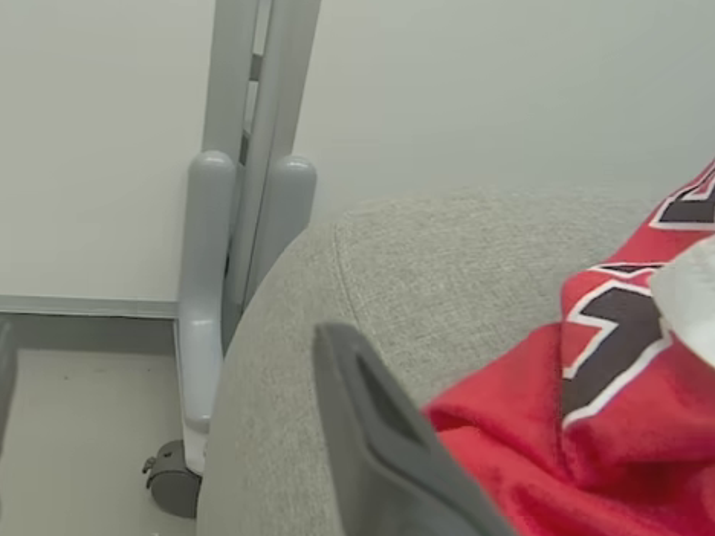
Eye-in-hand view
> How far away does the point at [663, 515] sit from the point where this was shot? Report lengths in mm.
195
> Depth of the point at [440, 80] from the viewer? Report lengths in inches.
25.4
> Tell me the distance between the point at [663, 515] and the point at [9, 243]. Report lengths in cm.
57.6
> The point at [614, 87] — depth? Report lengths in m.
0.687
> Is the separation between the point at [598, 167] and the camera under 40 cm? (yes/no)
No.
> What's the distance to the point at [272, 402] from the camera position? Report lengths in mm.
313
